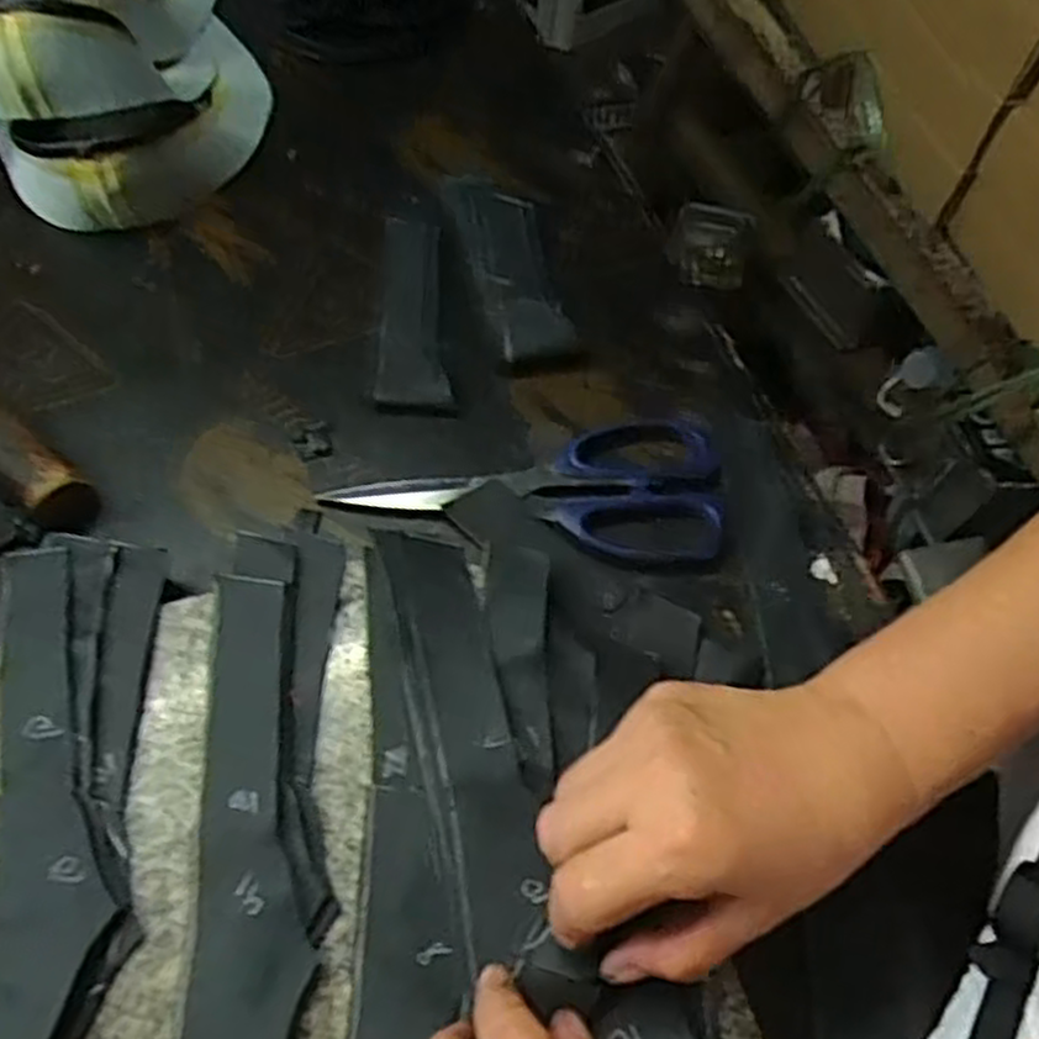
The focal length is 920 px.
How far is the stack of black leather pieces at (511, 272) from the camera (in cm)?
52.6
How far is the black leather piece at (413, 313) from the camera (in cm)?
51.0
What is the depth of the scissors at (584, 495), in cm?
44.6
